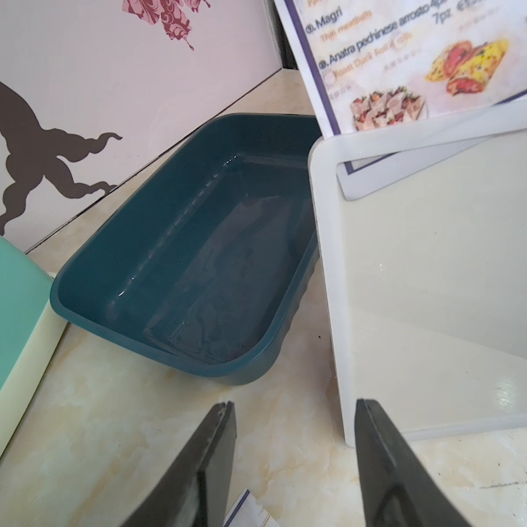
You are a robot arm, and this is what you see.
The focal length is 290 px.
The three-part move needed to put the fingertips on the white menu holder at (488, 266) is 9.2 cm right, 2.1 cm up and 5.7 cm forward.
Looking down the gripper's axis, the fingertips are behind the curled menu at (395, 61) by 6.2 cm.
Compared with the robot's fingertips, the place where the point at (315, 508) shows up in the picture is lower.
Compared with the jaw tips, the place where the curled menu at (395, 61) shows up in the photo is higher.
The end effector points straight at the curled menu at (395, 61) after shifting 3.7 cm right and 9.8 cm up.
